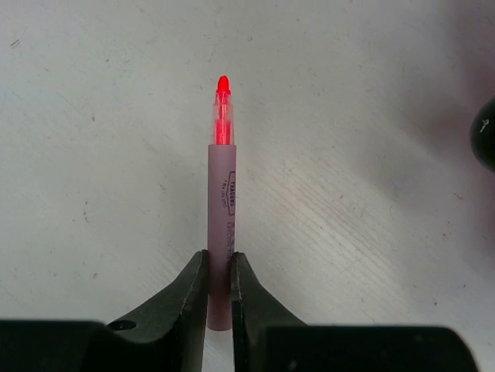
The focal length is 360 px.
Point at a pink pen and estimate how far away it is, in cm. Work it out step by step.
Position in the image: (222, 148)
Edges: (207, 203), (235, 203)
Apparent size = 235 - 207 = 28 px
Real size ≈ 1.0 cm
Depth = focal length · real size / apparent size = 360 · 1.0 / 28 = 12.9 cm
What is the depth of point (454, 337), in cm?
3.4
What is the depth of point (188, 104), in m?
0.198
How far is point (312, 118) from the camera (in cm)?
19.2
